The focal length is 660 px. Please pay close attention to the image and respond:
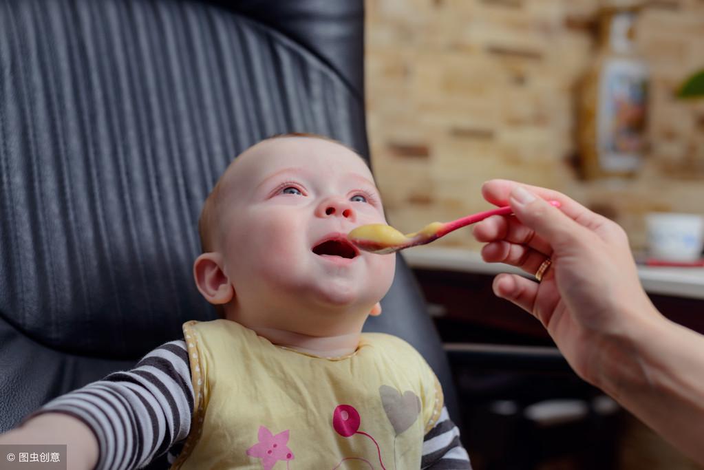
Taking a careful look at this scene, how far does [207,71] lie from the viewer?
3.42 feet

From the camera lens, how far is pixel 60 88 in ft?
3.01

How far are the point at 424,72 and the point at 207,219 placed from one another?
983 millimetres

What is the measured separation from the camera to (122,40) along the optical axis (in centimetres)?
98

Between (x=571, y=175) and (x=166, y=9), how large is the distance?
1211 mm

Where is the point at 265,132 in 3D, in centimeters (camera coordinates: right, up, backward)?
(-14, 16, -104)

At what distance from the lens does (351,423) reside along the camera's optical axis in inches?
27.4

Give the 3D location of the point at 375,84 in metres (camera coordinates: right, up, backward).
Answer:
(0.06, 0.36, -1.60)

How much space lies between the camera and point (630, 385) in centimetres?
57

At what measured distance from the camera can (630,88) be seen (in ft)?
5.44

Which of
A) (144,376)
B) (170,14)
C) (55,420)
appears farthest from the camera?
(170,14)

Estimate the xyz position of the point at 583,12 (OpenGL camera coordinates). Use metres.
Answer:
(0.64, 0.61, -1.81)

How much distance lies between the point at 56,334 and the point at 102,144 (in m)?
0.27

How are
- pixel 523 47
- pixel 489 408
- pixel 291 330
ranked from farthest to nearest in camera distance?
1. pixel 523 47
2. pixel 489 408
3. pixel 291 330

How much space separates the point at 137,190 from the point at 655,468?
155 cm

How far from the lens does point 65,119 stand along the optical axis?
91cm

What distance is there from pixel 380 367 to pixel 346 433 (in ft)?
0.29

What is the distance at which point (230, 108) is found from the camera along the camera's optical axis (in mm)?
1042

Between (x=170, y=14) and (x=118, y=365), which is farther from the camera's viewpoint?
(x=170, y=14)

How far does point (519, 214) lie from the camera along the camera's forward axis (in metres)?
0.63

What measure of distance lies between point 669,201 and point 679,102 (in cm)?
29

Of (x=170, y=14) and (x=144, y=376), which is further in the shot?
(x=170, y=14)
